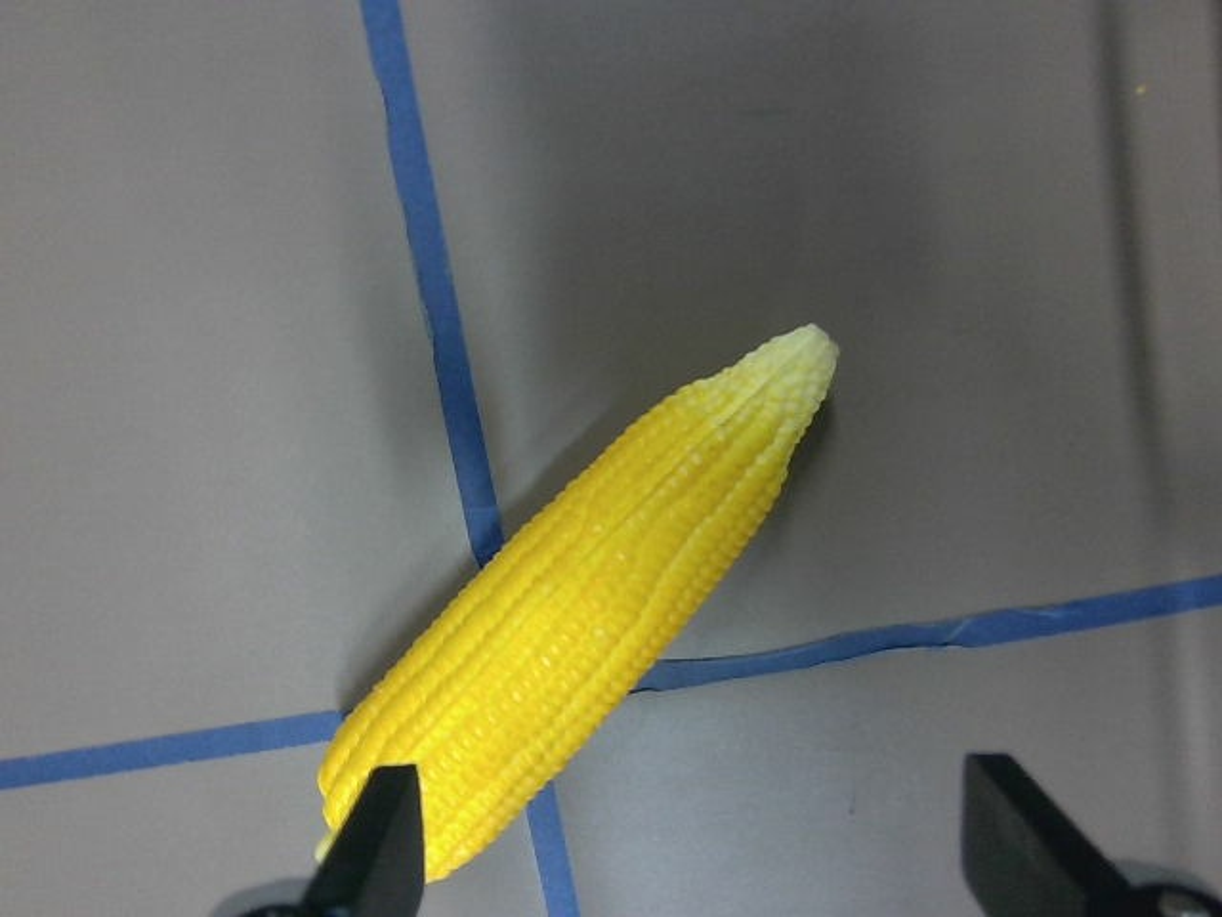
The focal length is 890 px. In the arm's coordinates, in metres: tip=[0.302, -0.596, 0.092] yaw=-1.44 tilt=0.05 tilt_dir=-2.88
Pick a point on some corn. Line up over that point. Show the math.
Corn: pixel (503, 688)
Spot straight below the gripper: (665, 644)
Error right in the picture: about -0.041 m
Error up in the picture: about -0.008 m
Picture right, in the arm's axes = (cos(yaw), sin(yaw)) = (cos(-1.44), sin(-1.44)) = (0.130, -0.991)
Picture up, in the arm's axes = (-sin(yaw), cos(yaw)) = (0.991, 0.130)
Move = error right * picture right + error up * picture up = -0.041 * (0.130, -0.991) + (-0.008) * (0.991, 0.130) = (-0.013, 0.040) m
Target = tip + move = (0.302, -0.596) + (-0.013, 0.040) = (0.289, -0.556) m
Distance to move = sqrt((-0.013)^2 + 0.040^2) = 0.042 m
Lined up before moving (within 0.02 m)? 0.042 >= 0.02, so no
